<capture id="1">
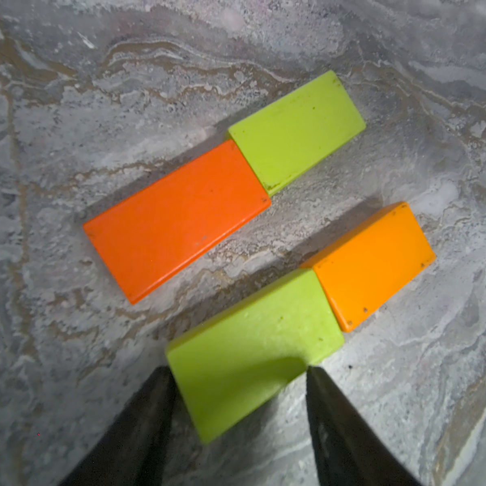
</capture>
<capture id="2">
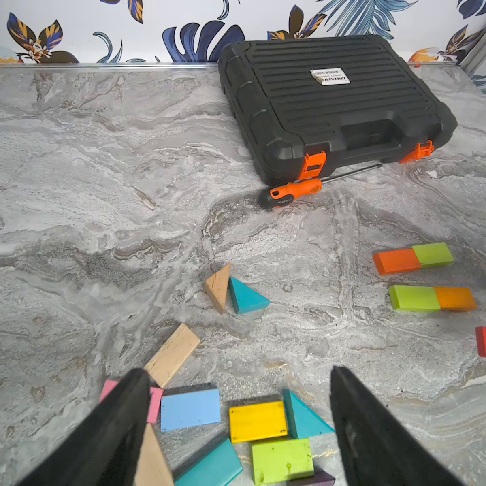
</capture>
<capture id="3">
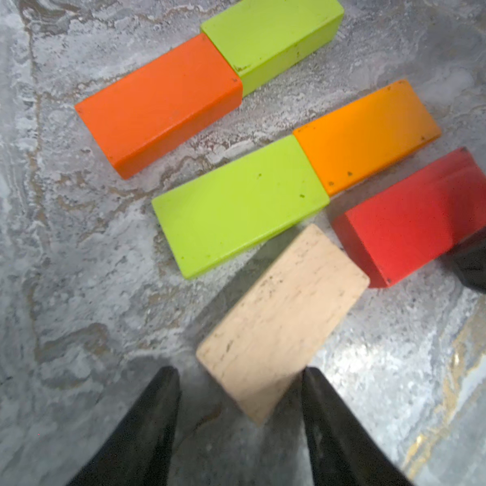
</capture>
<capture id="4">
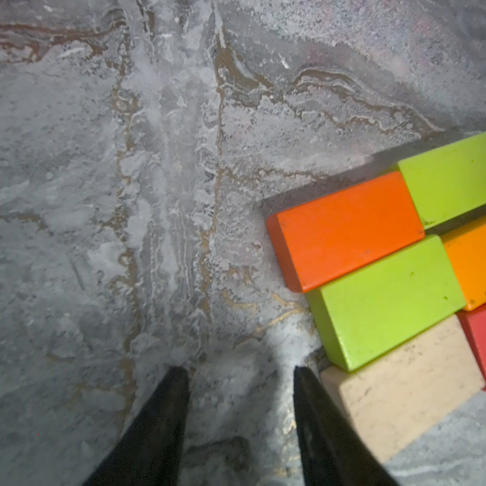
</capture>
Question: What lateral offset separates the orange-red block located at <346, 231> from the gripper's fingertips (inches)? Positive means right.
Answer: 1.5

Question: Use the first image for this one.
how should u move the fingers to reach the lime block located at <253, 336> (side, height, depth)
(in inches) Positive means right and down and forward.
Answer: (0.1, -0.8, 0.0)

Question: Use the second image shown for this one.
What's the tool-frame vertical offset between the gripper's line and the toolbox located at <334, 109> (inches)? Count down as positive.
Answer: -2.0

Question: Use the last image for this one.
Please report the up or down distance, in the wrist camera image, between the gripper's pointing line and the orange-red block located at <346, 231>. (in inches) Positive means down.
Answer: -1.6

